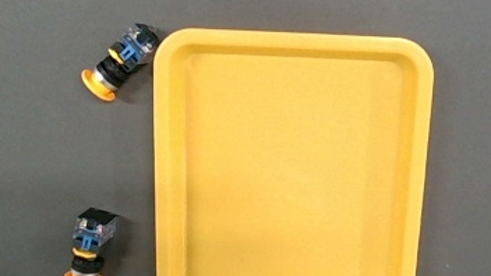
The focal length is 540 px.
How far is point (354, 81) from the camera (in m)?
0.541
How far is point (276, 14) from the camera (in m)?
0.530
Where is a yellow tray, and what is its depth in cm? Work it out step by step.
Position in the image: (292, 134)
Endpoints: (156, 187), (420, 199)
Apparent span = √((420 - 156)² + (199 - 187)²) = 264 px
Physical span ≈ 26.3 cm
Depth = focal length · physical span / apparent span = 540 · 26.3 / 264 = 53.8 cm
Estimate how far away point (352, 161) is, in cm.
55.7
